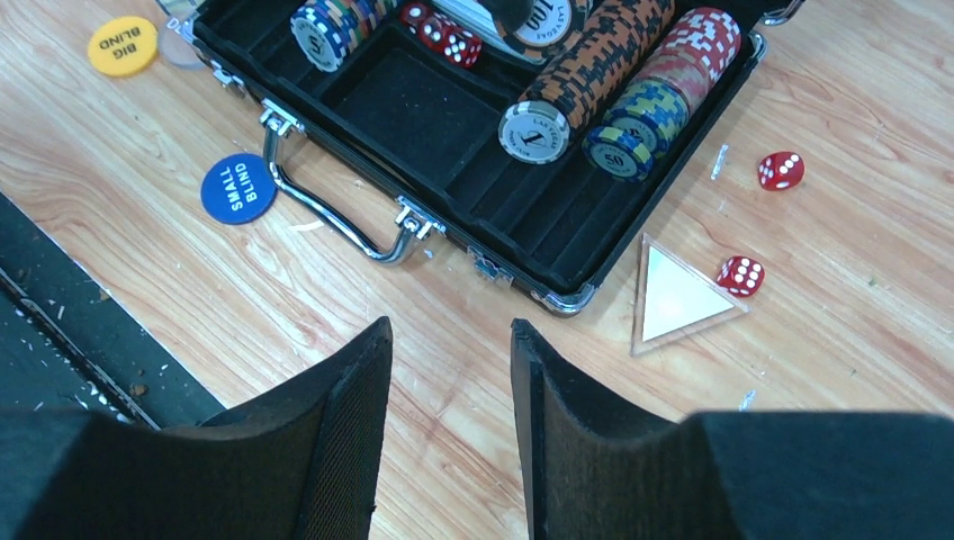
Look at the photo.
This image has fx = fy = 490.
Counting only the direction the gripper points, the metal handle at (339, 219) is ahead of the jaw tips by 4.8 in.
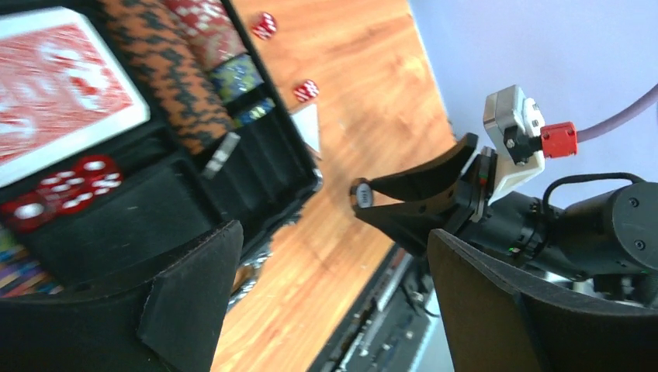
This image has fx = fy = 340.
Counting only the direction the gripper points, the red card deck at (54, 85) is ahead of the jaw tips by 3.0 in.
